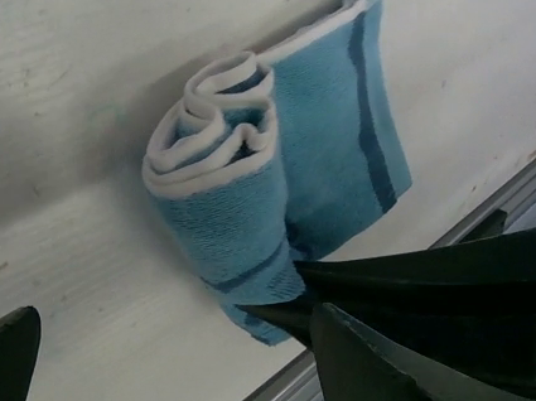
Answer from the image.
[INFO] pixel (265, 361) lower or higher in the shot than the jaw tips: lower
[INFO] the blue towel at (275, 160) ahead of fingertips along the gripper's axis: 0.049 metres
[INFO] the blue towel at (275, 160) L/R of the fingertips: right
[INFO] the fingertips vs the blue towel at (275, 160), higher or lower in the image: lower
